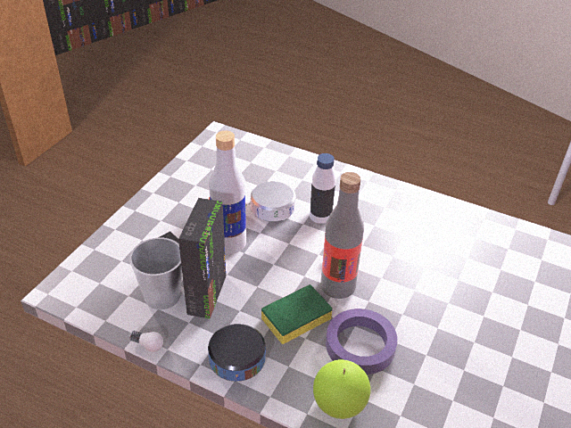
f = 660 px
(1) Is the bottle @ <343, 241> nearer the camera than the can @ <272, 201>, or is it the reverse?
Solution: bottle
(2) What is the direct line distance between the bottle @ <343, 241> and the spot at pixel <188, 259>? Use cm. A rough figure will do. Digits only.
Solution: 23
(3) distance camera the spot at pixel <277, 184>
Use cm. A rough figure will do. Digits only.
Solution: 126
(4) If I'm looking through this camera, how far away is the spot at pixel <104, 388>? Use cm. A rough figure will do. Digits only.
Solution: 197
(5) What is the distance between the camera and the spot at pixel <188, 259>? Use cm. A rough figure will do. Digits only.
Solution: 97
(6) Estimate how far from the lens the spot at pixel <153, 289> is. Use cm. A rough figure will do. Digits only.
Solution: 102
(7) What distance separates the spot at pixel <241, 184> from the camera? Use cm. A rough figure will do. Digits only.
Solution: 108
